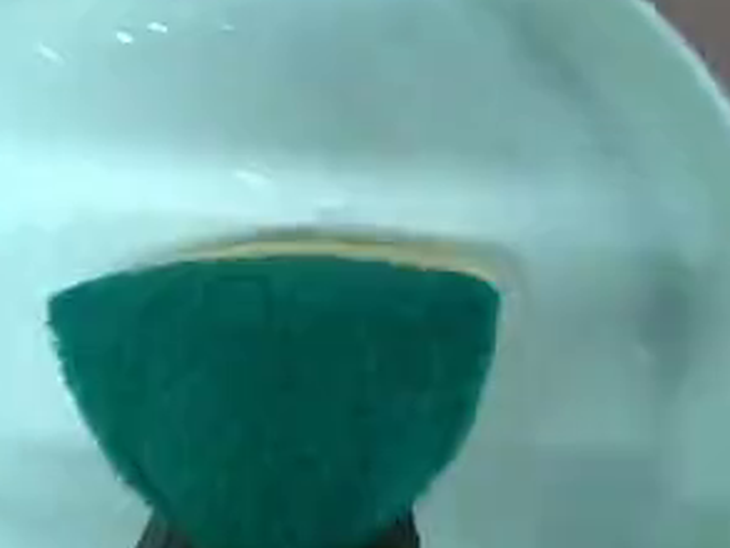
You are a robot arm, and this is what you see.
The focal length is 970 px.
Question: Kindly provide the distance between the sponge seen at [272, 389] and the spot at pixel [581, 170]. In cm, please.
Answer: Around 6.3 cm.

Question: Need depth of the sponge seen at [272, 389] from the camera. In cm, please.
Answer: It's 12.7 cm away.

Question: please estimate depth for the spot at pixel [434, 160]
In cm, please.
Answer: I'd say 15.8 cm.

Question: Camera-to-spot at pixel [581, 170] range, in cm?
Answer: 15.5 cm, roughly.

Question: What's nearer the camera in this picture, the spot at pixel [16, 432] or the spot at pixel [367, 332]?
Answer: The spot at pixel [367, 332], it seems.

